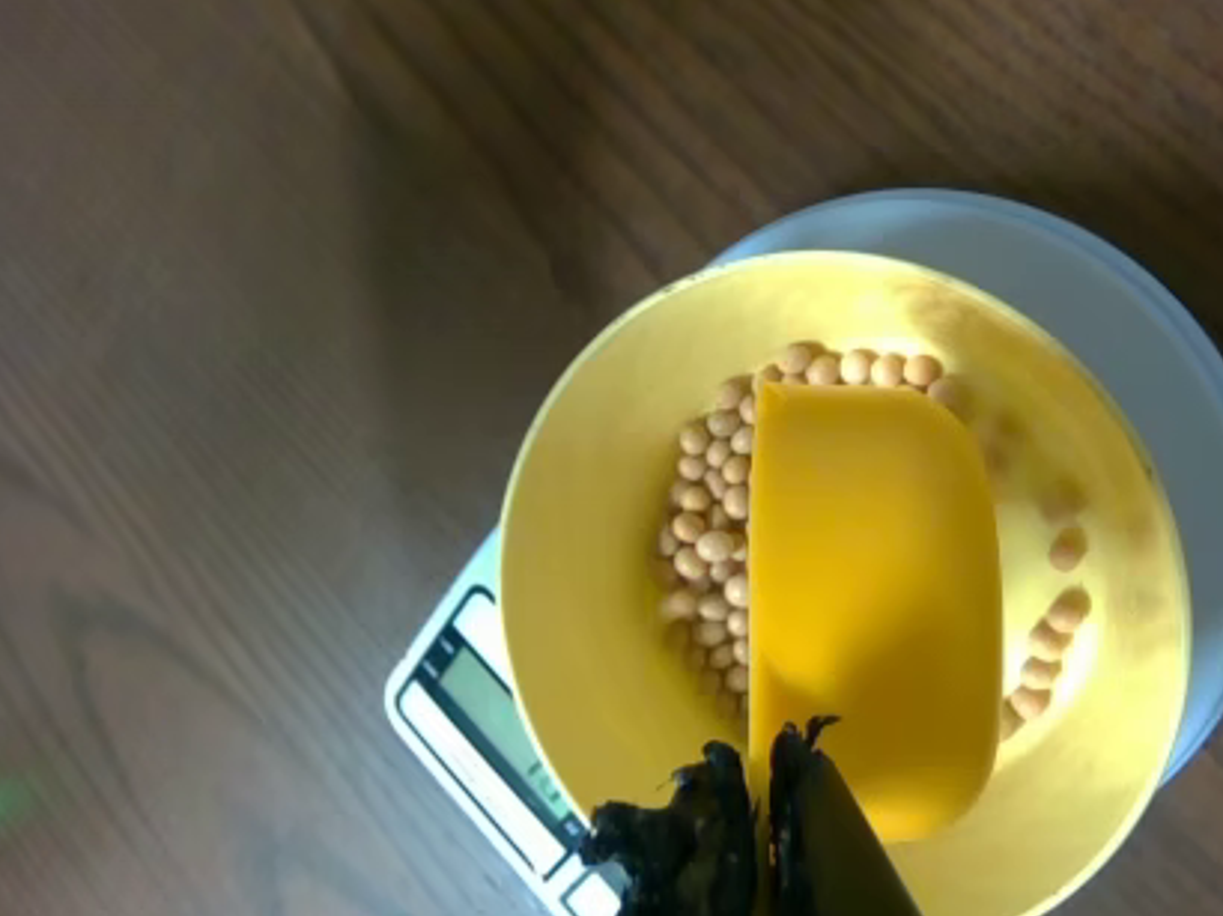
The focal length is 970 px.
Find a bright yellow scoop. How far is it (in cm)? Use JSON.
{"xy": [875, 526], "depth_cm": 12.1}
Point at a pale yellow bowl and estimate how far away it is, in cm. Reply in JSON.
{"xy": [624, 720], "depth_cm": 19.5}
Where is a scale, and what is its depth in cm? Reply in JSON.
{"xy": [973, 237], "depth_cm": 19.0}
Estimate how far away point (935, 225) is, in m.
0.193
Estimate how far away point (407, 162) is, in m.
0.280
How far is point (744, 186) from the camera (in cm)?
24.6
